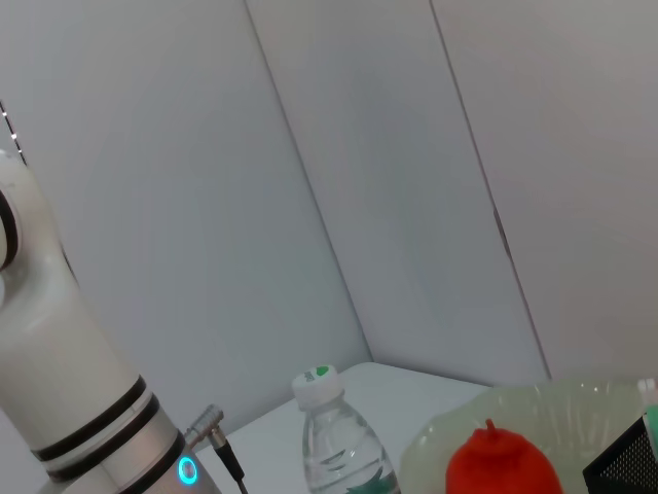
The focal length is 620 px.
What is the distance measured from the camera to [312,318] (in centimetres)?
97.1

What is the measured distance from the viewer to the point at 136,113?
0.856 meters

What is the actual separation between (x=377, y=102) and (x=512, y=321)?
295mm

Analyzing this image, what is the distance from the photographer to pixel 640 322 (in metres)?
0.524

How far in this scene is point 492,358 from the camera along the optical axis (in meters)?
0.724

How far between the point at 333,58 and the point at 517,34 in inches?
12.13

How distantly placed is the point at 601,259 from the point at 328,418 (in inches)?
11.00

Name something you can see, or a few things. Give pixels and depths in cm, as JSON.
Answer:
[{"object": "pale-green fruit plate", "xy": [586, 404], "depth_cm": 55.3}, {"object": "orange", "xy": [504, 466], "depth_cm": 46.5}, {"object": "bottle", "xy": [334, 444], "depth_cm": 41.2}]

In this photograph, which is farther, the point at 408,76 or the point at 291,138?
the point at 291,138

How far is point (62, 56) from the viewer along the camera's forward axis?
0.814 metres

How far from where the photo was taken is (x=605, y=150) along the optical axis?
493 millimetres

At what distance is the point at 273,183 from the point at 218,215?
3.99 inches

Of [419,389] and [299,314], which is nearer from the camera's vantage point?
[419,389]

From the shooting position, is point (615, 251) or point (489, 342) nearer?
point (615, 251)

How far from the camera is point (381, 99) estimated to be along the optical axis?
72.5 centimetres

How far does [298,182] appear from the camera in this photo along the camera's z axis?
0.968 meters

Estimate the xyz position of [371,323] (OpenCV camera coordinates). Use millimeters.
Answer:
(55, 117, 965)

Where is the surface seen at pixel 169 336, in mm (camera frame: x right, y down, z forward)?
(-232, 122, 869)
